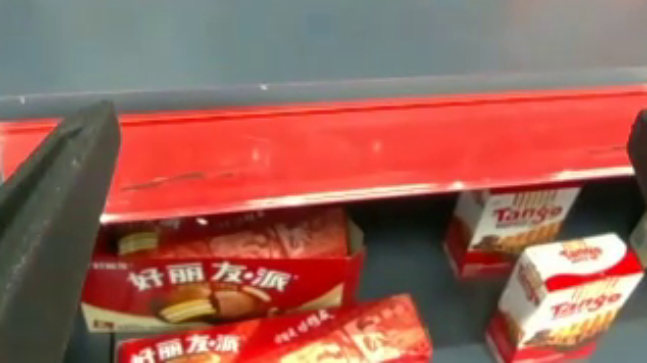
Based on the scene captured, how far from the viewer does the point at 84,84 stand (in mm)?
245

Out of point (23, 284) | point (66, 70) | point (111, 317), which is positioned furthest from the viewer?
point (111, 317)

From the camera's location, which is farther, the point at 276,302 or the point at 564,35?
the point at 276,302

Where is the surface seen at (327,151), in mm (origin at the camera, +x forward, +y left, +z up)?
(262, -2, 12)

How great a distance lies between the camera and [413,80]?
0.853 feet

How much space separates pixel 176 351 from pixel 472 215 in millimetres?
304

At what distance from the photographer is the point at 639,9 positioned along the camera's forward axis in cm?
31.3

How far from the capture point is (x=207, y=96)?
24.8cm

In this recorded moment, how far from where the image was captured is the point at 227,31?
0.902ft

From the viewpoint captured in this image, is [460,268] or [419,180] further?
[460,268]

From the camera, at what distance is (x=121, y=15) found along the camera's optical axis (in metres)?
0.28

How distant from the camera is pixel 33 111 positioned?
24.0cm

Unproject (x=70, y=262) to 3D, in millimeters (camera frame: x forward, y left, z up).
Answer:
(100, 37, -12)

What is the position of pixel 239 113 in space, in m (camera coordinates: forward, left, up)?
(0.248, 0.031, 0.026)

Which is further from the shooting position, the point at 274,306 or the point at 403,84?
the point at 274,306

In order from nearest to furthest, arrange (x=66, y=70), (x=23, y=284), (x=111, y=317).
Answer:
(x=23, y=284)
(x=66, y=70)
(x=111, y=317)

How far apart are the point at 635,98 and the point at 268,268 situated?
13.90 inches

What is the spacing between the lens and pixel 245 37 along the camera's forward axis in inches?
10.71

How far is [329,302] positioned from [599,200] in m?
0.34

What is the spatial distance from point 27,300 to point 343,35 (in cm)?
21.2

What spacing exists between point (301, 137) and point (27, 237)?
172 mm

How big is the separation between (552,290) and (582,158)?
27.0cm

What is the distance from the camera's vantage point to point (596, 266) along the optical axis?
0.55 metres
